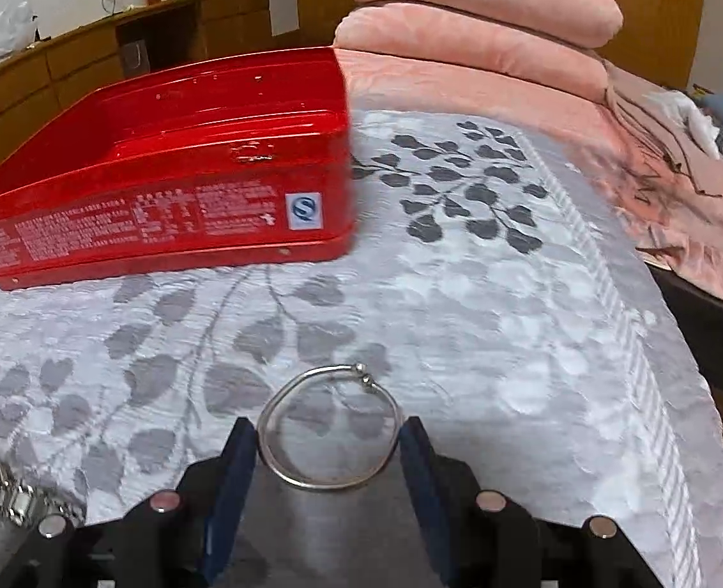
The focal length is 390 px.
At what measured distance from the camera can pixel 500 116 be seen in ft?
1.970

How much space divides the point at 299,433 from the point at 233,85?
0.327 metres

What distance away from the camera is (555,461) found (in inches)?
4.92

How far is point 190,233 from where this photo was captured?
176 millimetres

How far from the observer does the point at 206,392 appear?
0.143 m

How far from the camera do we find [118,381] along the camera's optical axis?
14.4 centimetres

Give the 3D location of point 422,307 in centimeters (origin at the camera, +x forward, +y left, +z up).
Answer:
(17.6, -2.8, -0.6)

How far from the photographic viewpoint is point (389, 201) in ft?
0.780

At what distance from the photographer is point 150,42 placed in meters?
1.545

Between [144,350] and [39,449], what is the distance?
6.9cm

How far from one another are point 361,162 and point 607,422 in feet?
0.744

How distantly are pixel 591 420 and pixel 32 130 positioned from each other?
68.73 inches

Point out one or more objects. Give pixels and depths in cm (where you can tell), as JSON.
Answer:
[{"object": "silver bangle", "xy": [330, 425]}, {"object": "grey leaf-pattern bedspread", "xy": [487, 310], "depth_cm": 17.6}]

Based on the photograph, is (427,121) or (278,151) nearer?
(278,151)

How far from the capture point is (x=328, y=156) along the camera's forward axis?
0.158 meters

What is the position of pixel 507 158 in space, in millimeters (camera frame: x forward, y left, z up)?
(293, -120, 112)
